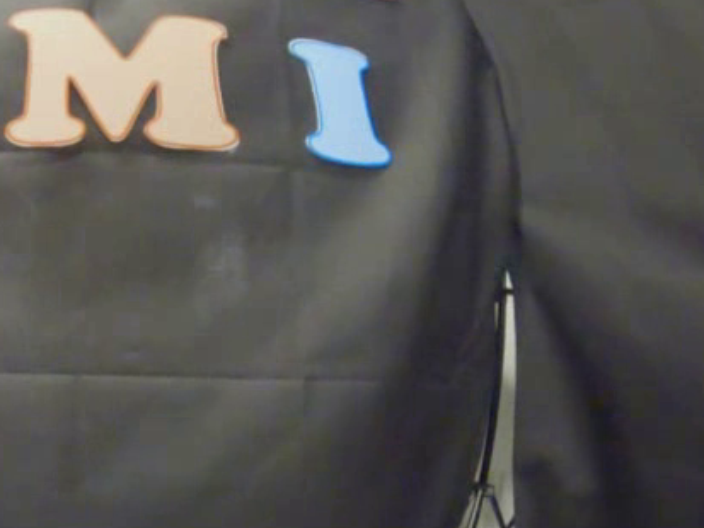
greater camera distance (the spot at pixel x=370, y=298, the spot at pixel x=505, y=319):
The spot at pixel x=505, y=319
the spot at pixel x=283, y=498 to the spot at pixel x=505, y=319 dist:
602 mm
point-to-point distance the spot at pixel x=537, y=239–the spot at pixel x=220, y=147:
656 mm
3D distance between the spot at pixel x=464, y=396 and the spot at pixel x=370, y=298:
283 mm
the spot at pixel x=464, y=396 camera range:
988 mm
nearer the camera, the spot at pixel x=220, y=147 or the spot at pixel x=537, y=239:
The spot at pixel x=220, y=147
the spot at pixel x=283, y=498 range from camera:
764 mm
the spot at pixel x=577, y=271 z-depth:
1082 mm
